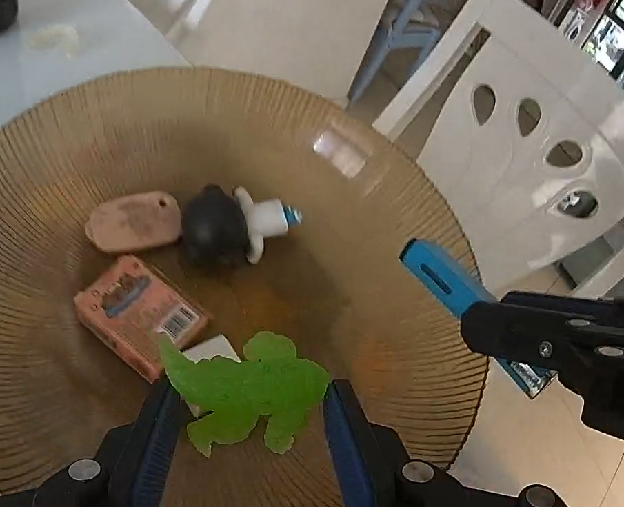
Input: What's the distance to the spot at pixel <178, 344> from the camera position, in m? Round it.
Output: Roughly 0.19 meters from the viewpoint.
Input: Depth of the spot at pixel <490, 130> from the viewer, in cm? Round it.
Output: 49 centimeters or so.
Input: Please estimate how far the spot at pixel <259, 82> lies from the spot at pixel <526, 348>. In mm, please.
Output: That's roughly 215 millimeters.
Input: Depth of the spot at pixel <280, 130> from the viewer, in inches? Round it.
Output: 10 inches from the camera.
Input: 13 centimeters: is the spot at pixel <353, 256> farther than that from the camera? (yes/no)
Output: Yes.
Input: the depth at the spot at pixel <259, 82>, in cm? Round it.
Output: Estimated at 25 centimeters.
